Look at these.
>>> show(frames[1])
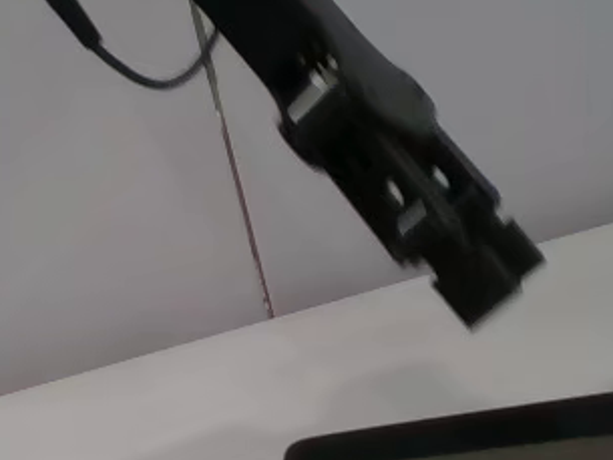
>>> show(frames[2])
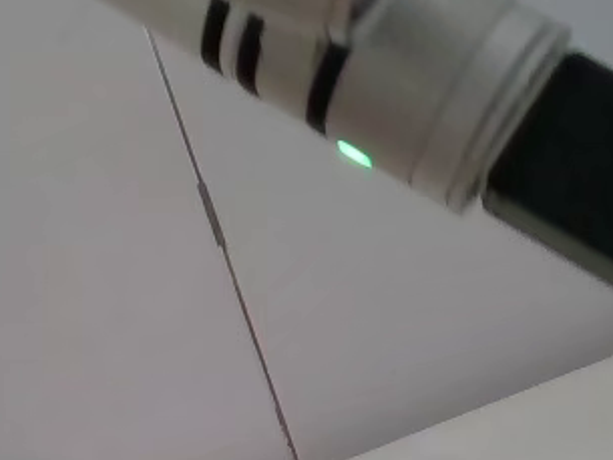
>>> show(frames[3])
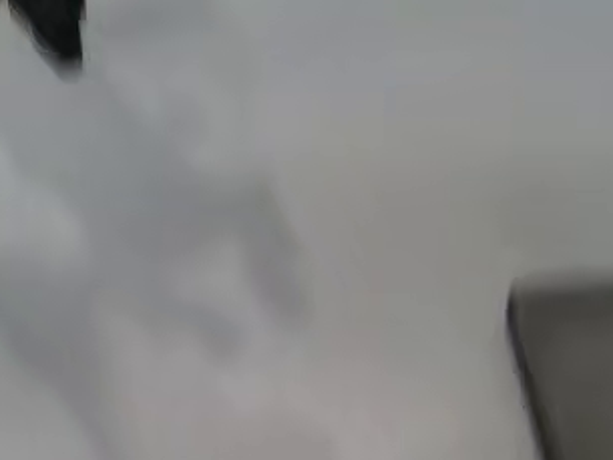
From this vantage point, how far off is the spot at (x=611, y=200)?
52.4 cm.
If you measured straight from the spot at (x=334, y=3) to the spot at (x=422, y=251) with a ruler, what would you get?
17.4 cm.
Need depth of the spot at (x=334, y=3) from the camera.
62.2 cm.
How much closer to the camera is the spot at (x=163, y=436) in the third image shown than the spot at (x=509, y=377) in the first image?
17.4 cm.
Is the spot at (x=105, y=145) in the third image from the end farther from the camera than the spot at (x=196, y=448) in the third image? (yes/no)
Yes.
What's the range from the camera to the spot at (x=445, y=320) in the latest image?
48.4 cm.
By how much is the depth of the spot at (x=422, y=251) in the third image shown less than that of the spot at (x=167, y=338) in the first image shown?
30.8 cm.
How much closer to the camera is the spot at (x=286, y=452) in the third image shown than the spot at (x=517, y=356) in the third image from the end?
20.3 cm.
